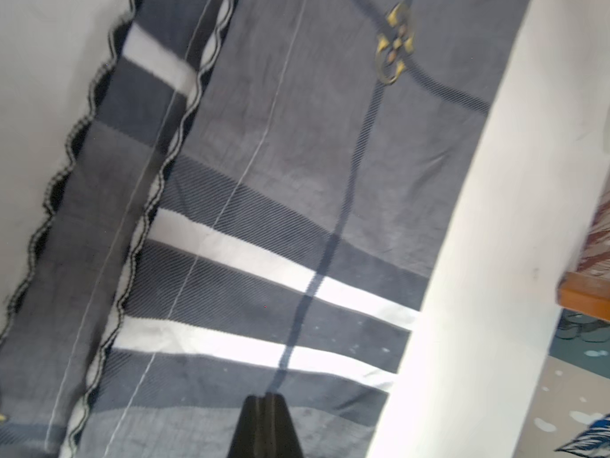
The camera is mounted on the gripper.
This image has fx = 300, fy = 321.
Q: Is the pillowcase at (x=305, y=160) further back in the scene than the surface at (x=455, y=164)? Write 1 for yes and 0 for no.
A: 0
